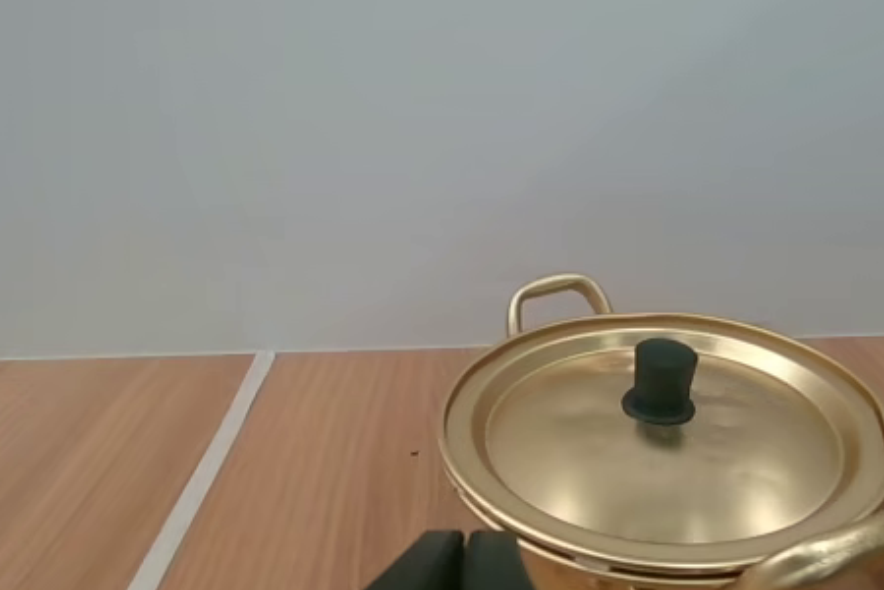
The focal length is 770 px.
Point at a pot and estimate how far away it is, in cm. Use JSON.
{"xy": [686, 469], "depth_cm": 26.0}
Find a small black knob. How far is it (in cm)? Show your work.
Position in the image: (657, 400)
Opposite edges: (657, 424), (660, 339)
Apparent size = sqrt((660 - 657)^2 + (424 - 339)^2) = 85 px
Physical size: about 3.1 cm
Distance = focal length * physical size / apparent size = 770 * 3.1 / 85 = 28.1 cm
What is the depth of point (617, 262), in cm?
48.0
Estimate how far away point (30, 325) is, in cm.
47.7
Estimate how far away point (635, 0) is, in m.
0.400
